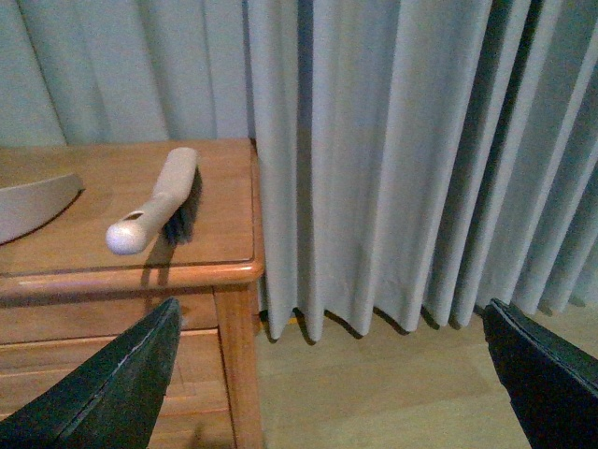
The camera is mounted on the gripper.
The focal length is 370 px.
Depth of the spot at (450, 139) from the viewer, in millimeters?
705 mm
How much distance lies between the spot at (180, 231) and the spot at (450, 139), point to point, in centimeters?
54.0 cm
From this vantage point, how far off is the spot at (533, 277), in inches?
39.3 in
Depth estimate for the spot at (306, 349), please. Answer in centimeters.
97.7 cm
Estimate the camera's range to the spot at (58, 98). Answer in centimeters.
64.9 cm
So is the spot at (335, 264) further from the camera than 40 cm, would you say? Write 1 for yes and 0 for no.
1
